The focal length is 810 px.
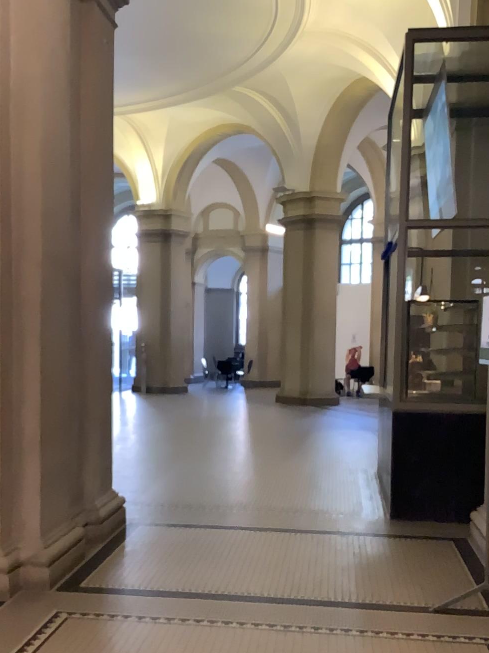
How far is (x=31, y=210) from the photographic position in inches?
193

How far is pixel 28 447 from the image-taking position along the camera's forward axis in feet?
16.0

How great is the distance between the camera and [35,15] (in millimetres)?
4902

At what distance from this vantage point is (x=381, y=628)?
13.9 feet

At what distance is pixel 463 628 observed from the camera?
4.26 metres

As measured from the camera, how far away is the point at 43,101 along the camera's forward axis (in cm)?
498

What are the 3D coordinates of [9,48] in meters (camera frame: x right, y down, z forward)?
(-1.39, -1.64, 4.85)

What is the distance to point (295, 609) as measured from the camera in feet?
14.6

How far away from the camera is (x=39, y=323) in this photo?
16.2 feet

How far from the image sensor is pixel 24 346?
16.0ft

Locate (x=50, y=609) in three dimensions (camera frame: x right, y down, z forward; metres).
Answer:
(-1.08, 1.58, 4.40)
